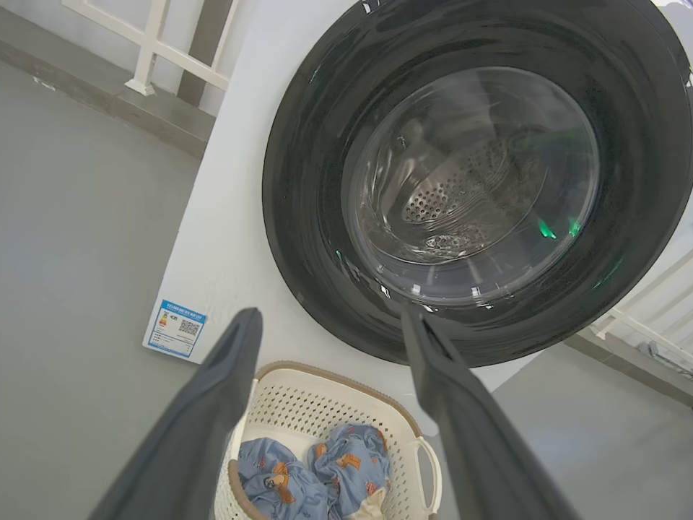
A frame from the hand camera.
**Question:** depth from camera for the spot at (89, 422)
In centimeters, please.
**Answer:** 45.2 cm from the camera.

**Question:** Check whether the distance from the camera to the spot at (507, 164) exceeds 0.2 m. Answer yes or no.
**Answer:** Yes.

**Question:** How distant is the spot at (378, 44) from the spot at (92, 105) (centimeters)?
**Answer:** Estimated: 112.8 cm.

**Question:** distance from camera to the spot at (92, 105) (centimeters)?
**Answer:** The camera is 104.7 cm from the spot at (92, 105).

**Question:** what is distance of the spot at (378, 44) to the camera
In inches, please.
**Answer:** Maybe 12.1 in.

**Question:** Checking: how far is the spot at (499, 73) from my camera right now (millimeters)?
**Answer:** Looks like 349 mm.

